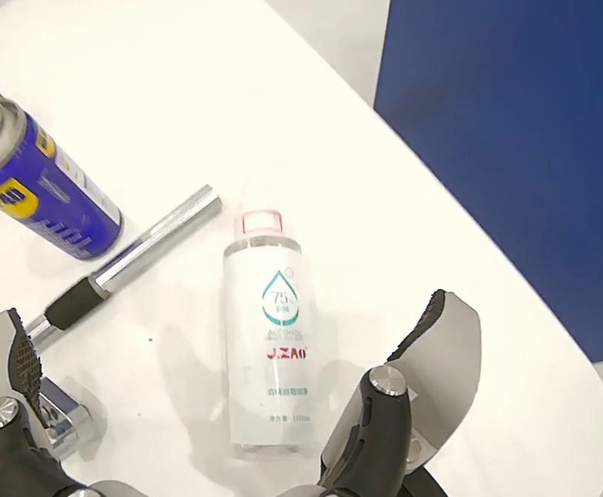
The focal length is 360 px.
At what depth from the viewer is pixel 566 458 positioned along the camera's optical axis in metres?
0.158

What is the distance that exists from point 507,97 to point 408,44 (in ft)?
0.650

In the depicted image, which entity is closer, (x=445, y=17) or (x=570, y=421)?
(x=570, y=421)

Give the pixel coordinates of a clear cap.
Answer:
(262, 222)

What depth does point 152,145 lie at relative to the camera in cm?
24.5

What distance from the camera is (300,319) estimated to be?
17.4 cm

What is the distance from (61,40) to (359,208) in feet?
1.070

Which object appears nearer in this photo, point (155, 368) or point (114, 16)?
point (155, 368)

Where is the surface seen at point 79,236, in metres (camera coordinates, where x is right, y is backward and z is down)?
(-0.128, -0.185, -0.007)

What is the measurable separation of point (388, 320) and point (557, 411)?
0.080m

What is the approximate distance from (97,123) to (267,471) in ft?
0.883

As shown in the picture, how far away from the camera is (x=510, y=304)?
7.33 inches

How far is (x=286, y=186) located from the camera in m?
0.222

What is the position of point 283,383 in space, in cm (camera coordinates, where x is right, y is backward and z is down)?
(-0.9, -16.3, 6.4)

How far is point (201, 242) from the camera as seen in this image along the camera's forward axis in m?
0.210

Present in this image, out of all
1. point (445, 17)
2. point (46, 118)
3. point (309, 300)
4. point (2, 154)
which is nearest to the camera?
point (2, 154)

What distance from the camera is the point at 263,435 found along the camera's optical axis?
6.13 inches

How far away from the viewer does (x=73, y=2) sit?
0.332m
